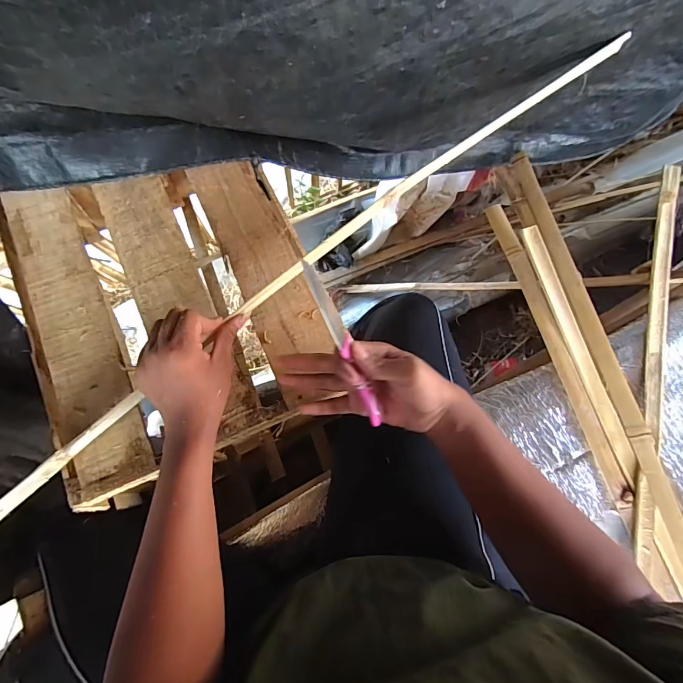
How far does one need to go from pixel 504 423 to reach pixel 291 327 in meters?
0.37

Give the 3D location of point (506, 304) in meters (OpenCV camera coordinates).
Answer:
(0.470, -0.107, 1.150)

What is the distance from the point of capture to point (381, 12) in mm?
372

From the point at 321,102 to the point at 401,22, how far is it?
11.6 centimetres

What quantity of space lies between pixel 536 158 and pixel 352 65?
19.93 inches

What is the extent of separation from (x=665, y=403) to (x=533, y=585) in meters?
0.42

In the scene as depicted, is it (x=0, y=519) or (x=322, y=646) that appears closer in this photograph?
(x=322, y=646)

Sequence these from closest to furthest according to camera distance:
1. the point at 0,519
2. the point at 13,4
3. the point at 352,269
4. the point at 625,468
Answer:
the point at 13,4 < the point at 0,519 < the point at 625,468 < the point at 352,269

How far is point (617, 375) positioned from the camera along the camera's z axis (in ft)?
1.98

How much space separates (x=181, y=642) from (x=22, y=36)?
1.626 ft

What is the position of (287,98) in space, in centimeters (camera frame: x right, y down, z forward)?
(-6.0, -26.8, 44.5)

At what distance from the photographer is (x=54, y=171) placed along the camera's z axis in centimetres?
49.6

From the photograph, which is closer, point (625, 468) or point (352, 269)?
point (625, 468)

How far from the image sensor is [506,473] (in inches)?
15.01

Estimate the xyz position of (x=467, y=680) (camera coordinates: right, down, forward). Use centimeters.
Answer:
(7.8, 20.9, 24.8)

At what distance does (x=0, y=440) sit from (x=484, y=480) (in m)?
0.79

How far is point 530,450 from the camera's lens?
607mm

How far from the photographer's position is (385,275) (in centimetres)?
128.6

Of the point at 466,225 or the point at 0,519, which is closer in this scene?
the point at 0,519

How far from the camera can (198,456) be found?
1.297ft

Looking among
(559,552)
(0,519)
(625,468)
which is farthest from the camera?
(625,468)

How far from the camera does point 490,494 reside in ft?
1.26

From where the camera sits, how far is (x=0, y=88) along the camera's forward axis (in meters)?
0.36
